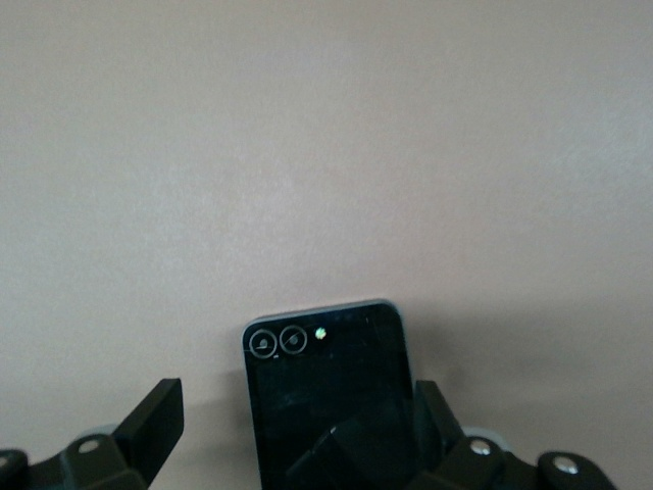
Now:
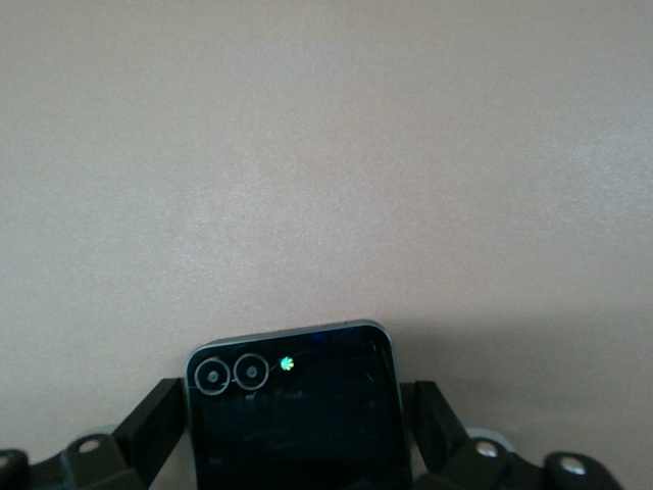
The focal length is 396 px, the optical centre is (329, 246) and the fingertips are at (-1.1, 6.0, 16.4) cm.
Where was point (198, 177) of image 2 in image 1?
[243, 185]
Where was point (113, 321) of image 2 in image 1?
[178, 302]
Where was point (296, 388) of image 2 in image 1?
[328, 352]
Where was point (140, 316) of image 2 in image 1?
[199, 299]
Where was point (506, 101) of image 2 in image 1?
[503, 109]
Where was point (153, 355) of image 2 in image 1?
[211, 329]
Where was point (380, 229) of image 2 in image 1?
[391, 225]
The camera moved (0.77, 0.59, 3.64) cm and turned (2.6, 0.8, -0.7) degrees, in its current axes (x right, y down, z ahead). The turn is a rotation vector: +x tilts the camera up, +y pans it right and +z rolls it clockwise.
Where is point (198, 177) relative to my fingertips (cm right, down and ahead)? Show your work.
Match in image 1: (243, 185)
Lens distortion: small
With the camera's turn undone = (243, 185) rotated by (-2.6, -0.8, 0.7) degrees = (238, 202)
Shift in x = 238 - 198 = 40 px
Pixels from centre = 238 - 329 = -91 px
Depth = (focal length * move right - pixels from centre * move ahead) / shift = (396 * 0.77 - (-91) * 3.64) / 40 = (304.92 - (-331.24)) / 40 = 636.16 / 40 = 15.9 cm
Right of the camera = (x - centre x) * depth / focal length = (198 - 329) * 15.9 / 396 = -5.3 cm
Down from the camera = (y - centre y) * depth / focal length = (177 - 246) * 15.9 / 396 = -2.8 cm
From the fingertips = (right, down, depth) - fingertips = (-5.3, -2.8, 15.9) - (-1.1, 6.0, 16.4) = (-4.2, -8.8, -0.5) cm
Between the fingers? no
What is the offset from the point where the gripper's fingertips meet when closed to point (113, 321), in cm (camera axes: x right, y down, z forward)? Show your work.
Match in image 1: (178, 302)
Lens distortion: small
With the camera's turn undone = (178, 302) rotated by (-2.6, -0.8, 0.7) degrees = (170, 319)
Shift in x = 170 - 113 = 57 px
Pixels from centre = 170 - 329 = -159 px
Depth = (focal length * move right - pixels from centre * move ahead) / shift = (396 * 0.77 - (-159) * 3.64) / 57 = (304.92 - (-578.76)) / 57 = 883.68 / 57 = 15.5 cm
Right of the camera = (x - centre x) * depth / focal length = (113 - 329) * 15.5 / 396 = -8.5 cm
Down from the camera = (y - centre y) * depth / focal length = (321 - 246) * 15.5 / 396 = 2.9 cm
From the fingertips = (right, down, depth) - fingertips = (-8.5, 2.9, 15.5) - (-1.1, 6.0, 16.4) = (-7.4, -3.1, -0.9) cm
Between the fingers? no
